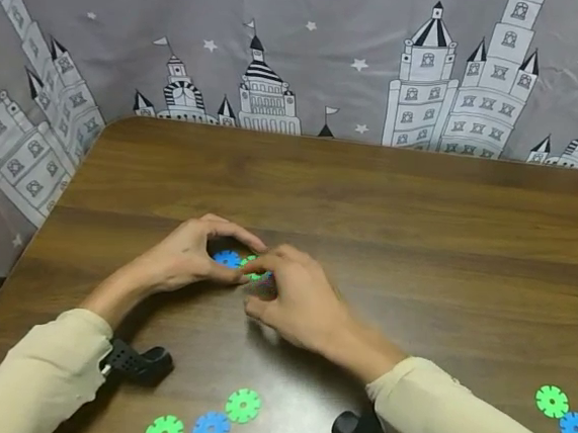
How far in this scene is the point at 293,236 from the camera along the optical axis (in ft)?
1.969

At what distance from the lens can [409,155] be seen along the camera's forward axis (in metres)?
0.683

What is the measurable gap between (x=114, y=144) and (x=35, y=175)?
117 millimetres

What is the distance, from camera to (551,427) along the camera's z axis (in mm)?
466

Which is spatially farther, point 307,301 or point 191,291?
point 191,291

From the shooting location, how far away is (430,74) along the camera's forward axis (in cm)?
57.6

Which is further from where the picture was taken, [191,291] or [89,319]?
[191,291]

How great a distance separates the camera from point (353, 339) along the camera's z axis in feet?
1.349

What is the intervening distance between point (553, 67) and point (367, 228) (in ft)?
1.023

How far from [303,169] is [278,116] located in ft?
0.303

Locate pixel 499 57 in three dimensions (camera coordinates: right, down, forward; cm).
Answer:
(25.9, -21.9, 55.9)

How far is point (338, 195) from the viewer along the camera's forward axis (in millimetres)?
634

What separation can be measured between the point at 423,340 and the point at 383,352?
13.3cm

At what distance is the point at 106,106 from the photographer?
0.695m

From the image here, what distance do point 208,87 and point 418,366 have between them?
0.479 meters

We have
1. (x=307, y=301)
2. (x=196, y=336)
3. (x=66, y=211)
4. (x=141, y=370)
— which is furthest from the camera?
(x=66, y=211)

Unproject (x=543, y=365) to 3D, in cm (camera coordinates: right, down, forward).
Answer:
(26.8, 17.7, 49.7)

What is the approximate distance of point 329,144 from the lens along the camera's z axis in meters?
0.693

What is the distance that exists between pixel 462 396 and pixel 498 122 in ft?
1.428

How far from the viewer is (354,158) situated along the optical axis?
67.7 centimetres

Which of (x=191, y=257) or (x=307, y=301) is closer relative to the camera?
(x=307, y=301)

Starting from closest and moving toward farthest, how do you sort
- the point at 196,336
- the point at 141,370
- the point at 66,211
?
1. the point at 141,370
2. the point at 196,336
3. the point at 66,211

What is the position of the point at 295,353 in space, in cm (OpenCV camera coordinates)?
(0.9, 15.4, 51.8)
